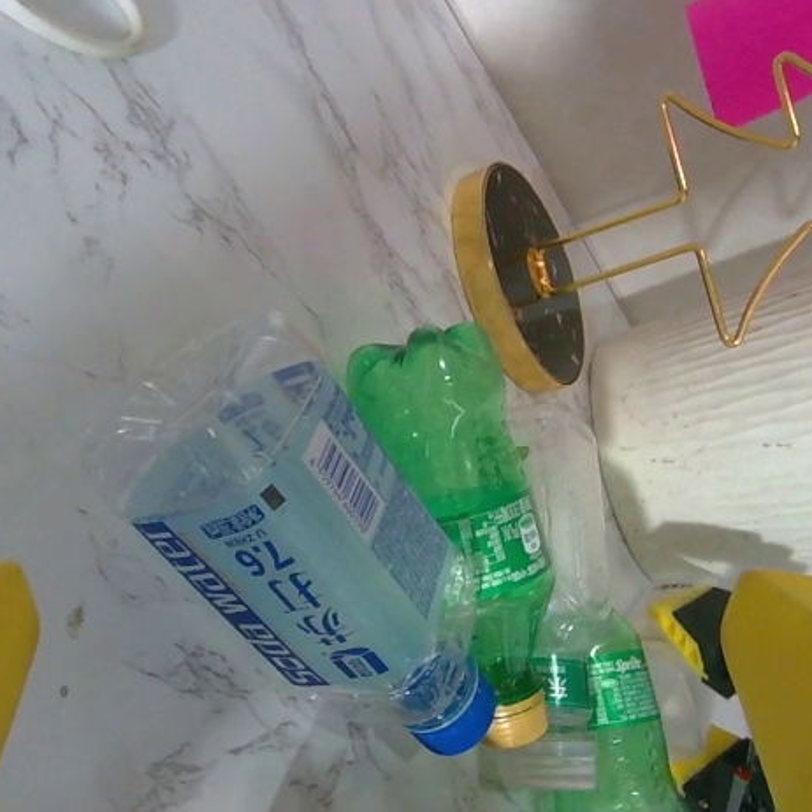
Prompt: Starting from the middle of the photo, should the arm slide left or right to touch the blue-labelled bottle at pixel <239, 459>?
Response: left

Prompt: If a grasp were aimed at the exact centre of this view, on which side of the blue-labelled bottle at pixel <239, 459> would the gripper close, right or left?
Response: right

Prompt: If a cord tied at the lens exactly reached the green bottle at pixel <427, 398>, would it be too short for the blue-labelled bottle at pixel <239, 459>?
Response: no

